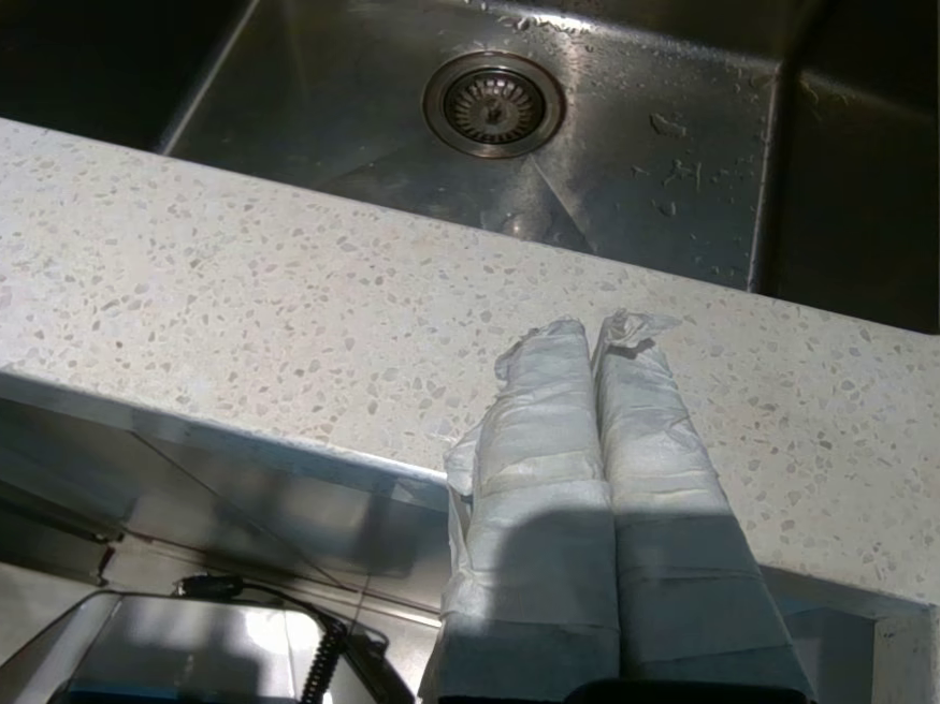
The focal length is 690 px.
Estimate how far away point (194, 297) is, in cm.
23.8
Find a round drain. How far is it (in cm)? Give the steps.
Location: (491, 100)
Edges: (423, 104), (562, 104)
Size in pixels = 562 - 423 = 139 px
Real size ≈ 11.3 cm
Depth = focal length * real size / size in pixels = 690 * 11.3 / 139 = 56.1 cm
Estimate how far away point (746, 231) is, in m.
0.510
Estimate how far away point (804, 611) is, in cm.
24.4
